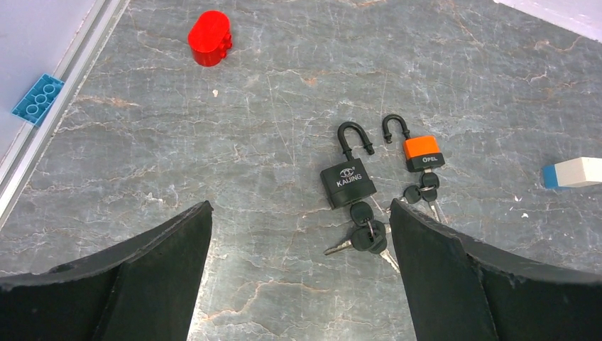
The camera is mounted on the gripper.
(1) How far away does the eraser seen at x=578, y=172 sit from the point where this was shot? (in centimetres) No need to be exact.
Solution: 40
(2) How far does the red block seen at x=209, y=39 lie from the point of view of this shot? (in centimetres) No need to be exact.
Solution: 37
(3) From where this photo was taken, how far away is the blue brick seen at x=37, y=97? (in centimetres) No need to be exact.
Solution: 38
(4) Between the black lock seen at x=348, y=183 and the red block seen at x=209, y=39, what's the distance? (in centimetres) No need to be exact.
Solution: 24
